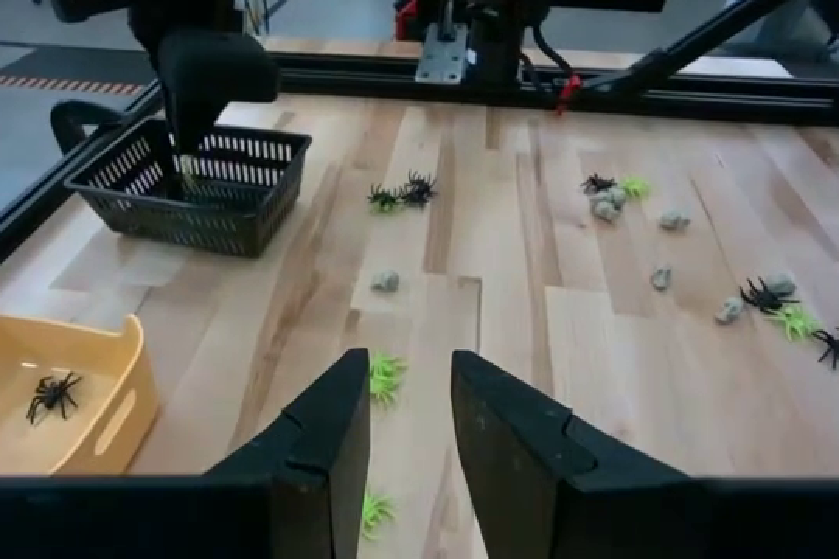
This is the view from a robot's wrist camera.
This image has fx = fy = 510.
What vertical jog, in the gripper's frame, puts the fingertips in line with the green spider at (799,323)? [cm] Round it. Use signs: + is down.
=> 8
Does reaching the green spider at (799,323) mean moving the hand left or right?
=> right
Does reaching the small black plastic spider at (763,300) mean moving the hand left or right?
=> right
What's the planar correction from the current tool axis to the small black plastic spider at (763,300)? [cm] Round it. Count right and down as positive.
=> [26, 7]
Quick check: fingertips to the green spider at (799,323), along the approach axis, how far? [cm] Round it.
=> 20
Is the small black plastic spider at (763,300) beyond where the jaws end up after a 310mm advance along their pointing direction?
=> no
